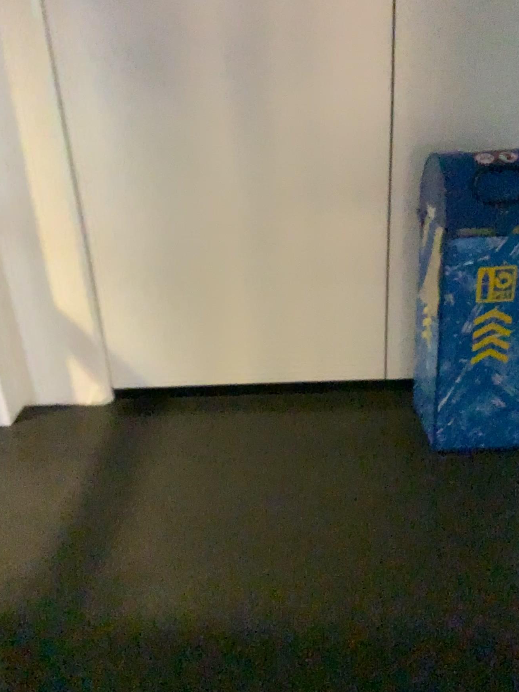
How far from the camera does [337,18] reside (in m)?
2.22

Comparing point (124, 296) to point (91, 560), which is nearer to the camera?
point (91, 560)

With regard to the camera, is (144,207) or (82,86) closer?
(82,86)

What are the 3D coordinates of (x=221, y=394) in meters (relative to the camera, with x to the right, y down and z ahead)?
(-0.17, 0.22, 2.92)

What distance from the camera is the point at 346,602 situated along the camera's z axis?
6.08ft

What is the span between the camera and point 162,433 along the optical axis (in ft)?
8.96

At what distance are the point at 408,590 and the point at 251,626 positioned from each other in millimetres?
469

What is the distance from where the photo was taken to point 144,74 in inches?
91.8

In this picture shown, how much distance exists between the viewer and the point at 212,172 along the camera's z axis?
2.48 meters

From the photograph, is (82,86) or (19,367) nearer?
(82,86)

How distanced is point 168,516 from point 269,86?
1.60 m

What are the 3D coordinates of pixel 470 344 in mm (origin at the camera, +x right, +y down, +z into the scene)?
(747, -6, 2246)

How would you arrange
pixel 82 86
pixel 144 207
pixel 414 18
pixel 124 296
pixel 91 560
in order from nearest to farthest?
pixel 91 560 → pixel 414 18 → pixel 82 86 → pixel 144 207 → pixel 124 296

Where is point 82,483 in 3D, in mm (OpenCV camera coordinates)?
(-670, 520, 2427)

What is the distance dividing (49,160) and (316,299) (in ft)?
3.97

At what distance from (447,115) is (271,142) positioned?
0.66 meters

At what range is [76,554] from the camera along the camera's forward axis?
82.0 inches

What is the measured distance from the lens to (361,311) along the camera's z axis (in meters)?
2.72

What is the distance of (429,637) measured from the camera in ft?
5.66

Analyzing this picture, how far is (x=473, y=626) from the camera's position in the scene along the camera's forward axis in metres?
1.75

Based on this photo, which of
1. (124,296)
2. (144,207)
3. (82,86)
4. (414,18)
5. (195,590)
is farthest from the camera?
(124,296)

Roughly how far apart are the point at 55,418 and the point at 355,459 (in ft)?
4.46

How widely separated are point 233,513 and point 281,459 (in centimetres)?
36
